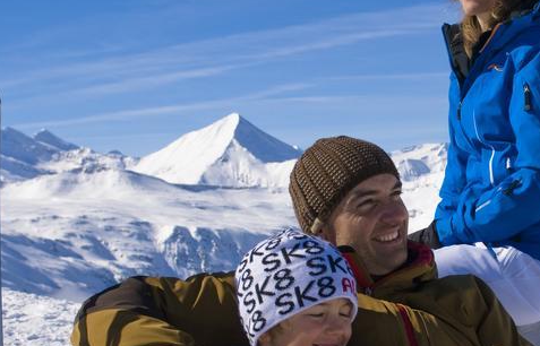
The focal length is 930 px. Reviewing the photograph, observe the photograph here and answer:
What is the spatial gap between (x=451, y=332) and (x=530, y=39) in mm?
1231

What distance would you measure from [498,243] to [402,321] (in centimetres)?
94

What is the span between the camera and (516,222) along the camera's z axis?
312 centimetres

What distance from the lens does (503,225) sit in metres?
3.14

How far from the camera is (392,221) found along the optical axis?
8.76 ft

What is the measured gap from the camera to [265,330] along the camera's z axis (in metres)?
2.29

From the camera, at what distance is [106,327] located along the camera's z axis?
8.03 feet

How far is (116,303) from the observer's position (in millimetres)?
2503

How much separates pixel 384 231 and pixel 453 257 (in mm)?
575

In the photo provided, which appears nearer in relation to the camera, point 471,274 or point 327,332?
point 327,332

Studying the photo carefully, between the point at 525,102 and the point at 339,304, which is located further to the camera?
the point at 525,102

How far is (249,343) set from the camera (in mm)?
2558

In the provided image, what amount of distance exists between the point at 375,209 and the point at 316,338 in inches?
21.7

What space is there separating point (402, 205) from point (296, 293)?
0.56 m

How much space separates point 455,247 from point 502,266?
0.58ft

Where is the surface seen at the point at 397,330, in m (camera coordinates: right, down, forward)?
(0.34, 0.42, 2.43)

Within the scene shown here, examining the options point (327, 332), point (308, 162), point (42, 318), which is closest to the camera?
point (327, 332)

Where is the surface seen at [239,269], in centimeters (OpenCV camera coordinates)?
(-8, 25, 243)

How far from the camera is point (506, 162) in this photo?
3236 mm

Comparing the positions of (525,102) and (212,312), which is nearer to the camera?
(212,312)

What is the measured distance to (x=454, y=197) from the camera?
353cm

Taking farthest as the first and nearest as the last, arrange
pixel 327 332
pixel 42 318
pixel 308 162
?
pixel 42 318
pixel 308 162
pixel 327 332

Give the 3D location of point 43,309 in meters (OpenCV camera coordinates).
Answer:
(-2.65, 1.62, 11.42)
